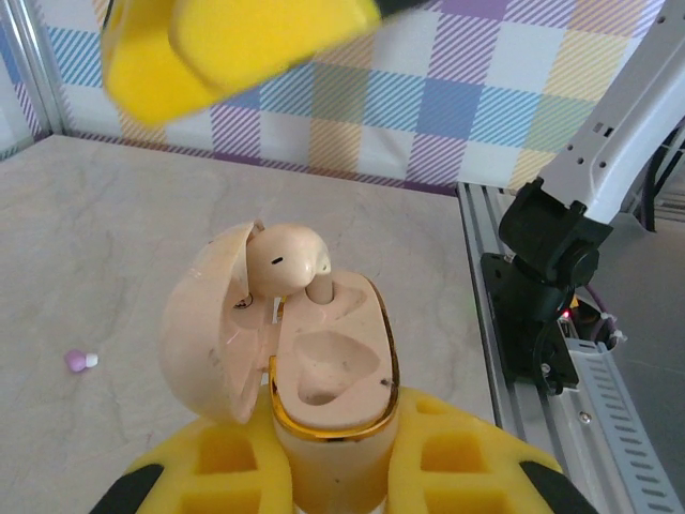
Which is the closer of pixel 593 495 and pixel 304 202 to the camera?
pixel 593 495

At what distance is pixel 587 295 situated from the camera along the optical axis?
0.514 meters

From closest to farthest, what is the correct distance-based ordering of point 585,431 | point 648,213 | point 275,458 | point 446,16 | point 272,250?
point 275,458 → point 272,250 → point 585,431 → point 446,16 → point 648,213

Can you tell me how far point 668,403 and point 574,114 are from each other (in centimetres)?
44.2

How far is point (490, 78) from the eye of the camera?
0.631 m

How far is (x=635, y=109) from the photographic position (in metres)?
0.321

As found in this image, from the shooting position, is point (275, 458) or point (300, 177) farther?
point (300, 177)

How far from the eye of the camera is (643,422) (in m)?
0.380

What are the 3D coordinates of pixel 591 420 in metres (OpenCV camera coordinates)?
(0.228, 0.145, 0.372)

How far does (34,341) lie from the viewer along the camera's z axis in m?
0.386

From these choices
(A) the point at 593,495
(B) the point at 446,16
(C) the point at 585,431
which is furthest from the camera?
(B) the point at 446,16

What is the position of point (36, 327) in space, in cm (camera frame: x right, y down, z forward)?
(-28.7, 6.6, 39.8)

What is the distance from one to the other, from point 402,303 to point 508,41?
16.54 inches

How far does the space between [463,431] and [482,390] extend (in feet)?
1.169

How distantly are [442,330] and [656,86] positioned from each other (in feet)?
0.907

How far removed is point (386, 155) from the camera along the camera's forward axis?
724 mm

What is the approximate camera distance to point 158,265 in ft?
1.595

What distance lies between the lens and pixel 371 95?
670 millimetres

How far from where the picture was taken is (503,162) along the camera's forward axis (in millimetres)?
704

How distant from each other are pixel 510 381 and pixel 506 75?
46.0 centimetres

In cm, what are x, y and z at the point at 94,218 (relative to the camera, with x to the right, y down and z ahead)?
(-31.6, -5.2, 54.5)

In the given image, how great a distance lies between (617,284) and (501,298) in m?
0.190

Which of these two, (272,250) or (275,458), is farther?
(272,250)
